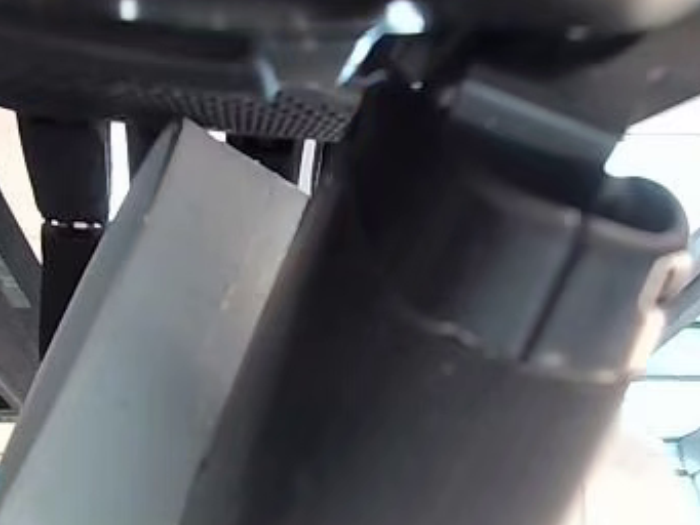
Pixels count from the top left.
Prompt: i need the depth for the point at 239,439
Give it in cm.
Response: 6.2 cm

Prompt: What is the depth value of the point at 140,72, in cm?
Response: 5.6 cm

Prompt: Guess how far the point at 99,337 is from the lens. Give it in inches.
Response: 3.2 in

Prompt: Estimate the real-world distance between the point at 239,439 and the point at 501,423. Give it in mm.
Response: 26 mm

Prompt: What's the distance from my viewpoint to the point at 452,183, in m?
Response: 0.051 m

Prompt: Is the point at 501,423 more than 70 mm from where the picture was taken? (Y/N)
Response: N

